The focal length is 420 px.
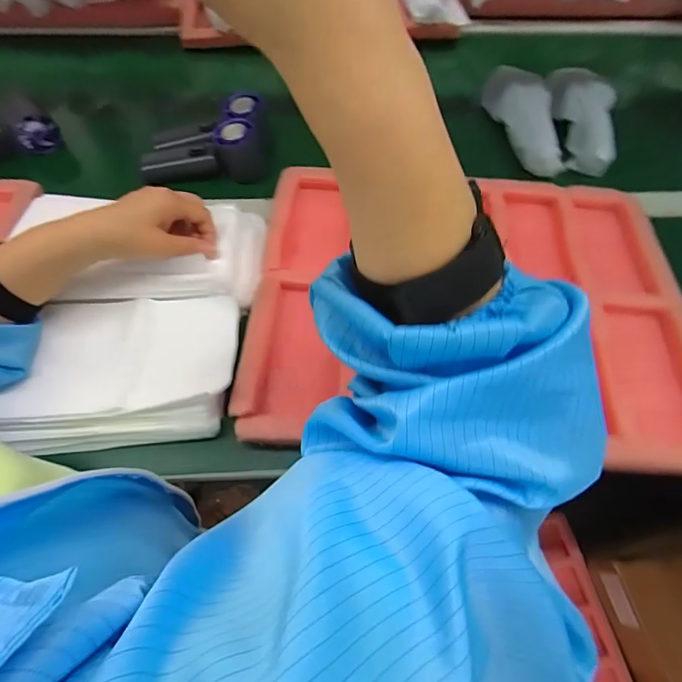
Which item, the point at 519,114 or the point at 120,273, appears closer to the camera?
the point at 120,273

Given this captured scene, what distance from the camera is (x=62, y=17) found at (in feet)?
2.218

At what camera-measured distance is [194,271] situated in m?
0.424

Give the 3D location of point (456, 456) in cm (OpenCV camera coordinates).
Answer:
(5.0, 5.0, 18.0)

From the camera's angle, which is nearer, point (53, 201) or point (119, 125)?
point (53, 201)

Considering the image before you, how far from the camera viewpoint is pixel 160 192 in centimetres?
39.4

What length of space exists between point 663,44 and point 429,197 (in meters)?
0.997

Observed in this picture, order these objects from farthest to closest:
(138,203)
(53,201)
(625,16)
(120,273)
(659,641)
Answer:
1. (625,16)
2. (659,641)
3. (53,201)
4. (120,273)
5. (138,203)

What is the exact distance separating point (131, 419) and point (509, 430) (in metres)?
0.312

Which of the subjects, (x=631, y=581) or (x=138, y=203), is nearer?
(x=138, y=203)

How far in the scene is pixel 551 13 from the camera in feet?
2.557

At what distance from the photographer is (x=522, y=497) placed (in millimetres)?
186

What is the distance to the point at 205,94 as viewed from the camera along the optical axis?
72.2cm

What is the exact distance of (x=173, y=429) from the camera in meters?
0.366

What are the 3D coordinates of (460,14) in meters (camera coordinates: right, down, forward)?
(0.203, -0.556, 0.712)

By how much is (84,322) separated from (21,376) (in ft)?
0.235

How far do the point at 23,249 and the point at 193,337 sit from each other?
15.2cm

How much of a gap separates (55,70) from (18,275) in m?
0.577

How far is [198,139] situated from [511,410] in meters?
0.528

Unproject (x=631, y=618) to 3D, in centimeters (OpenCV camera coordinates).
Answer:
(48.6, 46.5, 69.9)

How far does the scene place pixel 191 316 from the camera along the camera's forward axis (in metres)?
0.415

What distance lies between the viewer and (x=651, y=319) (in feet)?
1.372

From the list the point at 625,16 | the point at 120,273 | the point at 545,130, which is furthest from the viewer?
the point at 625,16
